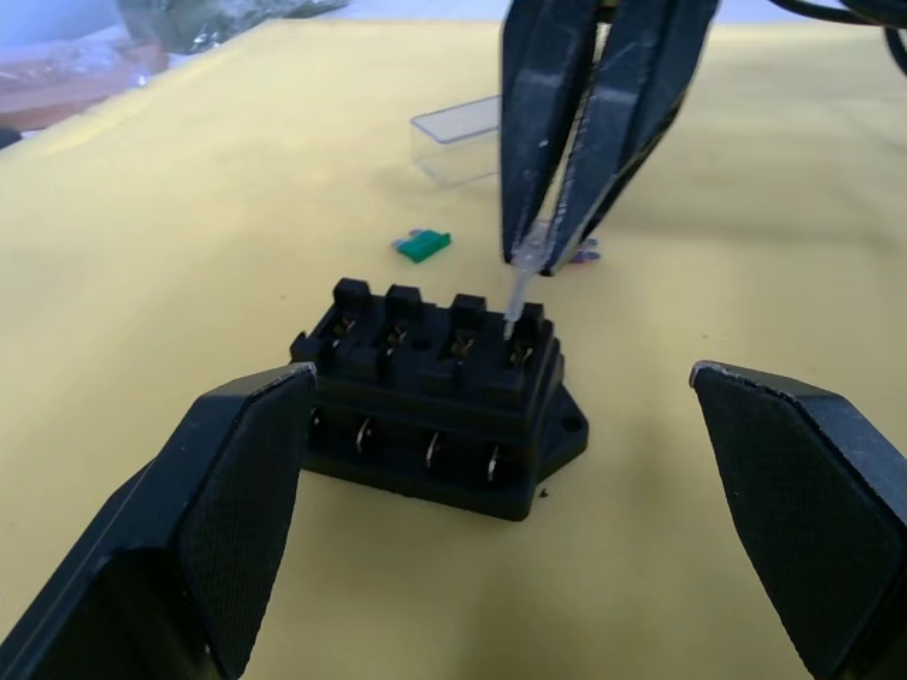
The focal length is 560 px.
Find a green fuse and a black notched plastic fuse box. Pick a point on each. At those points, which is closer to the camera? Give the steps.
Green fuse: at (423, 241), depth ≈ 21.9 cm
Black notched plastic fuse box: at (435, 410), depth ≈ 12.8 cm
Depths: 12.8 < 21.9
Answer: black notched plastic fuse box
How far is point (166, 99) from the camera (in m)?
0.397
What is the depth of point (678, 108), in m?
0.095
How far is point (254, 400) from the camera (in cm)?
7.6
